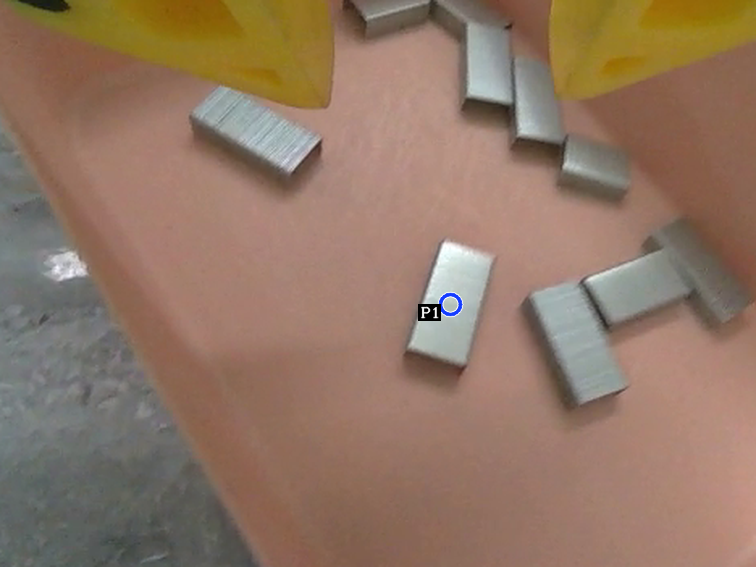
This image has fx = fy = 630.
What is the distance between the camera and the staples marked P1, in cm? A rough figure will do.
Looks like 13 cm.
